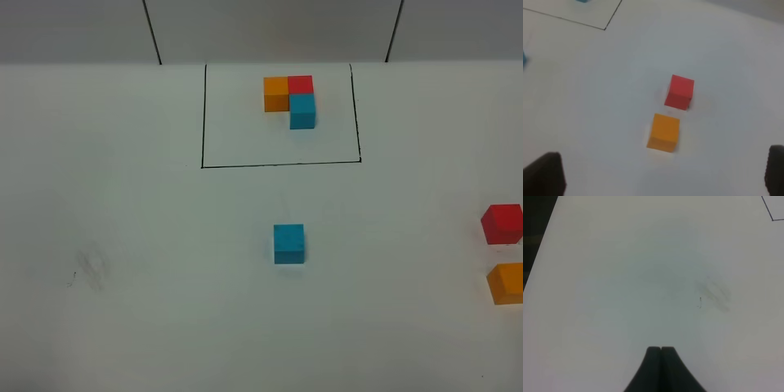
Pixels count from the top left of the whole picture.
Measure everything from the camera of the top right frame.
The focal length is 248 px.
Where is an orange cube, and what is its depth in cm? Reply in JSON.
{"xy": [663, 132], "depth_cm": 35.6}
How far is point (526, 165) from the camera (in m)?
0.332
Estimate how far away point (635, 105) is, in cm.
42.2
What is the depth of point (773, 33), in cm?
63.6
